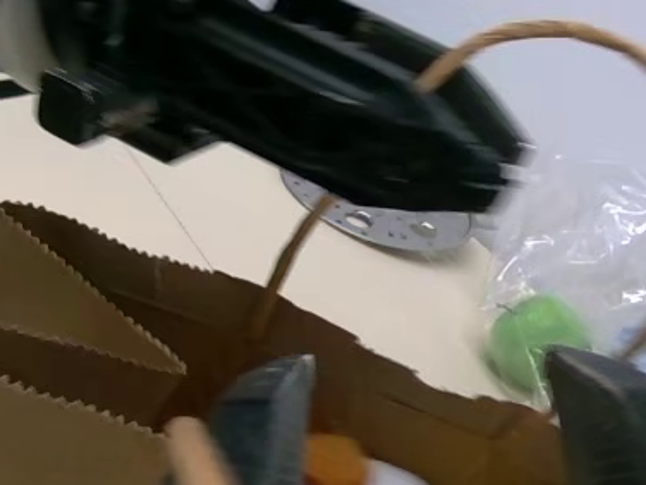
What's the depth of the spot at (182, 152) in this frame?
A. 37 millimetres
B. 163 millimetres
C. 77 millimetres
B. 163 millimetres

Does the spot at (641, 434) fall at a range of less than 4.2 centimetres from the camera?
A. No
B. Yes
A. No

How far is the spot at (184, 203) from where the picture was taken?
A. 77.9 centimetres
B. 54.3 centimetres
B. 54.3 centimetres

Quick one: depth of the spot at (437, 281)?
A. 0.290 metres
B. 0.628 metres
B. 0.628 metres

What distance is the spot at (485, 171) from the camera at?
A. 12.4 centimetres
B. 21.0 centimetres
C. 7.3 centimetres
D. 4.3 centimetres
A. 12.4 centimetres

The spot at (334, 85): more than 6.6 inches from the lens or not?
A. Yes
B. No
B. No

